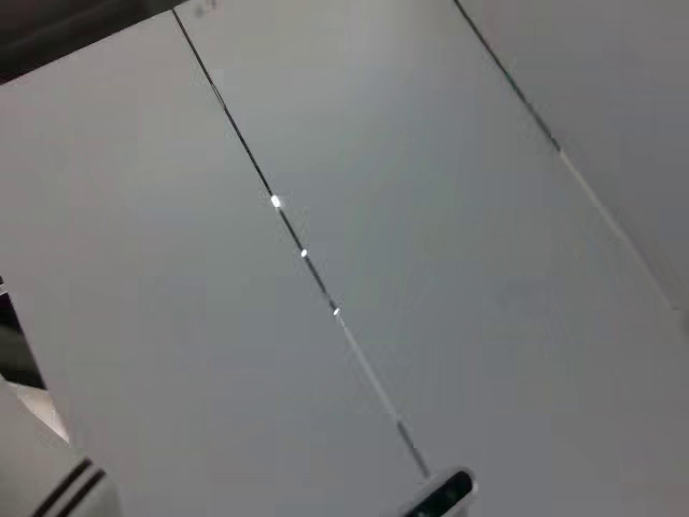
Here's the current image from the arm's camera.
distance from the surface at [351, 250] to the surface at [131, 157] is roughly 35.3 centimeters
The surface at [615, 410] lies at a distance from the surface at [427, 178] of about 39.9 centimeters.
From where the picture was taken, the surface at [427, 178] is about 94.7 centimeters away.
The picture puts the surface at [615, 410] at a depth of 83.9 centimeters.
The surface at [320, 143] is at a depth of 96.7 centimeters.
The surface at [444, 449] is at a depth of 83.4 centimeters.
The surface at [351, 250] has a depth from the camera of 91.8 centimeters.
